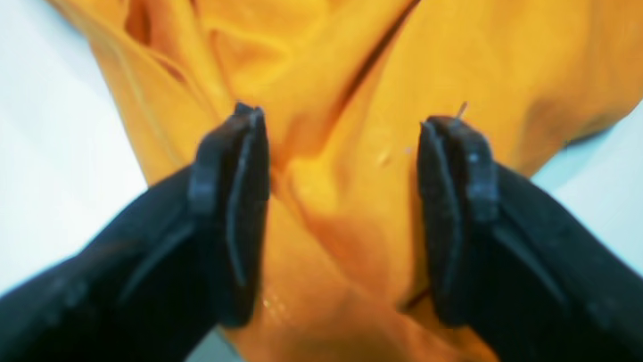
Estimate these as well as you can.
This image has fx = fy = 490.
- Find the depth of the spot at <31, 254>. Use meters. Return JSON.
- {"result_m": 0.150}
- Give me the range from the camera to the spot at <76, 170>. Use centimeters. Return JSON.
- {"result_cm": 15.6}
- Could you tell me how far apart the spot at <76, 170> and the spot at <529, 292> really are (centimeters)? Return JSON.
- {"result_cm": 13.9}
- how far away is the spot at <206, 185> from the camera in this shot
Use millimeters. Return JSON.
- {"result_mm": 79}
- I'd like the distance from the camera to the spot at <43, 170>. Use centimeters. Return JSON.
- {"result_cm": 15.5}
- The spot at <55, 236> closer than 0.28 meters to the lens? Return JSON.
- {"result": true}
